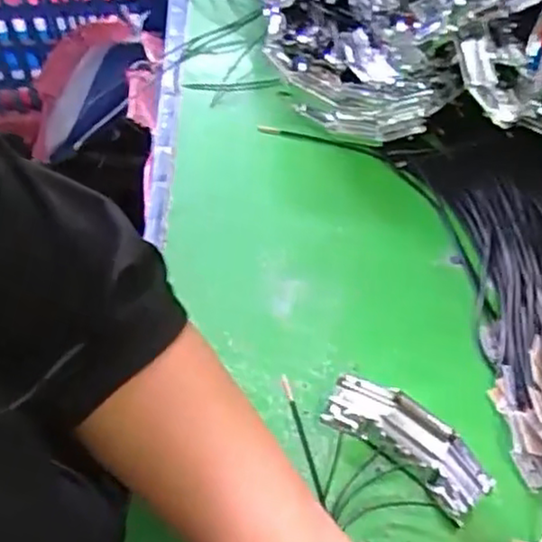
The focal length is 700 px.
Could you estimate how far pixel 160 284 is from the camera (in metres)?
0.36

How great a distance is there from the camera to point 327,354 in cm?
45.2

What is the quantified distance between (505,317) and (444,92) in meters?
0.20

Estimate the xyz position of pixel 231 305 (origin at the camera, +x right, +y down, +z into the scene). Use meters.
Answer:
(-0.027, 0.024, 0.486)

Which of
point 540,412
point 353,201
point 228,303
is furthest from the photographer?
point 353,201

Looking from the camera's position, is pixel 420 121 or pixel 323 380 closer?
pixel 323 380

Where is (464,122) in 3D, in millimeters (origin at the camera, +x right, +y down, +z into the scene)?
(160, -123, 568)

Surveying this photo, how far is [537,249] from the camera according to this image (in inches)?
19.02

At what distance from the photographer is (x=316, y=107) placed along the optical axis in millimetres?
568

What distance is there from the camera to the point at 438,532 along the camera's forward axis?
0.38 m

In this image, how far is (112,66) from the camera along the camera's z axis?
92.9cm

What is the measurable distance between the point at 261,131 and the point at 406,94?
0.416 ft

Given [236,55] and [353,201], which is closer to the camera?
[353,201]

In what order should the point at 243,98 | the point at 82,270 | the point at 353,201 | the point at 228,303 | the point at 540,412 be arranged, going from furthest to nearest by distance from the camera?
1. the point at 243,98
2. the point at 353,201
3. the point at 228,303
4. the point at 540,412
5. the point at 82,270

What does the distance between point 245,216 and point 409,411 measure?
20.8 cm

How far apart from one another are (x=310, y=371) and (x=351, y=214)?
0.464 ft

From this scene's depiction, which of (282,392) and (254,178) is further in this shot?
(254,178)

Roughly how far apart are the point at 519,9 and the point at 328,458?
320 mm

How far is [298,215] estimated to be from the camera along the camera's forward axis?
0.53 metres

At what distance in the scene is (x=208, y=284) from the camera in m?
0.50

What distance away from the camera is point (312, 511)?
1.013ft

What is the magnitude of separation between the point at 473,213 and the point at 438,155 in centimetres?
6.5

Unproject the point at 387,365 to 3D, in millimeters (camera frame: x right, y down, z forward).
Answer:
(75, 61, 451)
